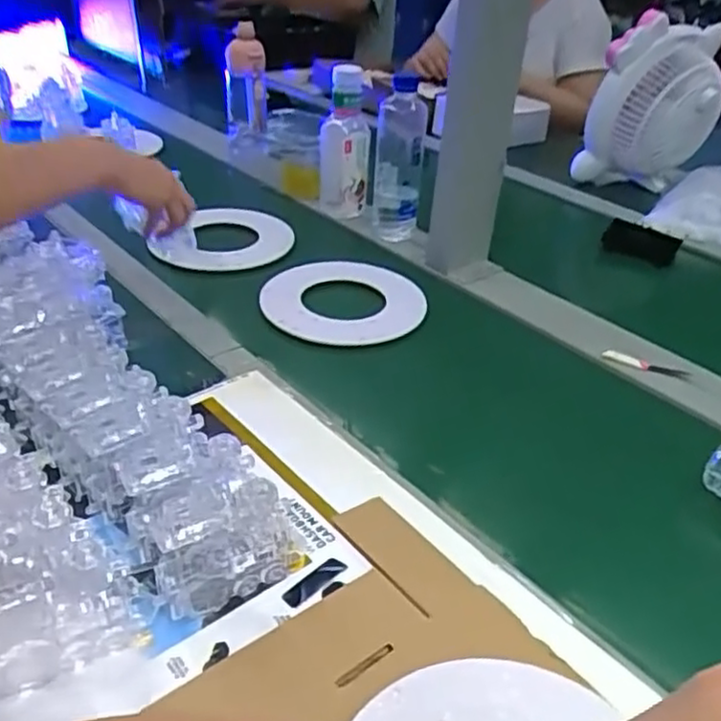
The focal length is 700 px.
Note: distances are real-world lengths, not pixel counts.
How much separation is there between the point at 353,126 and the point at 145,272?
34.6 cm

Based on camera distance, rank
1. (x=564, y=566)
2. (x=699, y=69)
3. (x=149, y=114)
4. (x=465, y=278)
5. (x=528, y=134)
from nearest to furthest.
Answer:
1. (x=564, y=566)
2. (x=465, y=278)
3. (x=699, y=69)
4. (x=528, y=134)
5. (x=149, y=114)

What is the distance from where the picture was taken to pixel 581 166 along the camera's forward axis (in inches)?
46.07

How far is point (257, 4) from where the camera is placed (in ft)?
6.484

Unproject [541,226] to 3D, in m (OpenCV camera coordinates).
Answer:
(0.295, -0.218, 1.162)

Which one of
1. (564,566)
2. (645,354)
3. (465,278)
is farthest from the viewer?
(465,278)

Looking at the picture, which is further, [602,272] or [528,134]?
[528,134]

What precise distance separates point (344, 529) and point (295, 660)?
123 millimetres

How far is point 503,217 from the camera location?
118.2 centimetres

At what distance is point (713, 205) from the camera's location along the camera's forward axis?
109.6 centimetres

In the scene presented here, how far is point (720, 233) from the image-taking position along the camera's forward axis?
40.15 inches

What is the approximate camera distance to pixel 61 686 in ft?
1.398

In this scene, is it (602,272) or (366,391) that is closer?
(366,391)

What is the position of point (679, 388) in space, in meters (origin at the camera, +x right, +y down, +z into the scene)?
(0.334, 0.029, 0.739)

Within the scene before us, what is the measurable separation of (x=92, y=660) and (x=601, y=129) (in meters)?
1.053

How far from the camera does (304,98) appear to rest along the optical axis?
1740 mm

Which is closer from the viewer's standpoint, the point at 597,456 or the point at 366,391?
the point at 597,456

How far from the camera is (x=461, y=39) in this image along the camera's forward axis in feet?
2.598

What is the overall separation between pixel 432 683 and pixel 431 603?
0.075 meters

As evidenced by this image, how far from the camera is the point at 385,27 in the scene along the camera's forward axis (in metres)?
1.871

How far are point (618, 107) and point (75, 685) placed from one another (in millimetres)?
1070

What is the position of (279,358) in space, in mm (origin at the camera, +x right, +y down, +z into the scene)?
(-94, -2, 810)

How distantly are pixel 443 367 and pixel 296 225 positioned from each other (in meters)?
0.404
